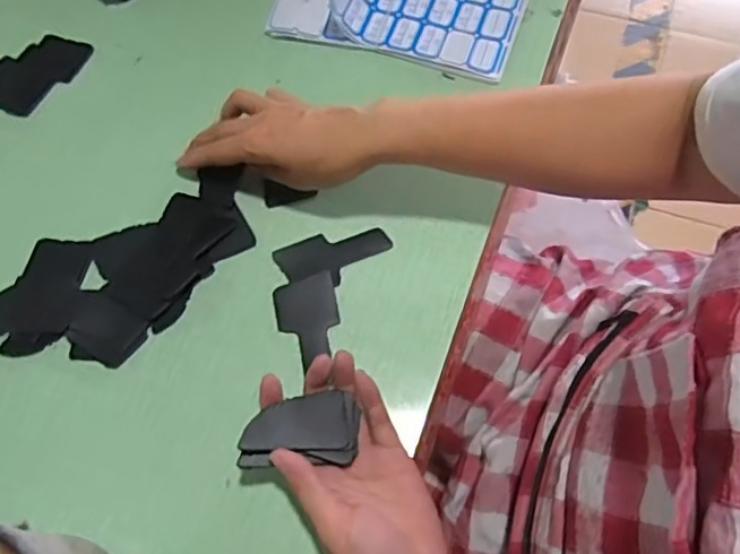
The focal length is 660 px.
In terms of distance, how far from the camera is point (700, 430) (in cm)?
25.0

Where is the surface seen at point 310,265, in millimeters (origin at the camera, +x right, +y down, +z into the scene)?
(-45, -9, 497)

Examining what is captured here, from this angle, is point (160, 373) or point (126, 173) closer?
point (160, 373)

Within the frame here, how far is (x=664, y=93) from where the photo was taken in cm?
40.6

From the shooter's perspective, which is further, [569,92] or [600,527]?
[569,92]

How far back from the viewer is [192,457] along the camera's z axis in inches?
17.39

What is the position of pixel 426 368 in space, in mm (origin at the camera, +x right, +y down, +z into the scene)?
(40, 65, 468)

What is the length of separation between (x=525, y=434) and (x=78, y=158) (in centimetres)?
41.2

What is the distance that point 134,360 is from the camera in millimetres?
468

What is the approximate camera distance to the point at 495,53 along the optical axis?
573 mm

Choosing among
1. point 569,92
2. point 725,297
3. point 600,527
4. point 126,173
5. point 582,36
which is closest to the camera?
point 725,297

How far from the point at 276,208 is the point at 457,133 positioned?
0.529ft

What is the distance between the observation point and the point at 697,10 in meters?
1.595

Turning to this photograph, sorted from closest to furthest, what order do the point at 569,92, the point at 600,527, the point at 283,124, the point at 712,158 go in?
1. the point at 600,527
2. the point at 712,158
3. the point at 569,92
4. the point at 283,124

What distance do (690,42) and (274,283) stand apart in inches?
56.71

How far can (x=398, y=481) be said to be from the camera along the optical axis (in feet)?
1.334

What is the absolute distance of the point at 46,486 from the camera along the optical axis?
437mm

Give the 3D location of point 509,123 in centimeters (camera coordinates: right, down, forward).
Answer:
(9.1, -10.0, 42.9)

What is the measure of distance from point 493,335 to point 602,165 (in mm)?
158

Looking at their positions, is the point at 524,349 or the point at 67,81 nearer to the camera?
the point at 524,349

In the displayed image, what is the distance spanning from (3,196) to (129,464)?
0.243 meters

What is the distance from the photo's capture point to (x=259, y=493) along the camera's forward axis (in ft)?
1.423

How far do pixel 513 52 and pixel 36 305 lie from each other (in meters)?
0.439
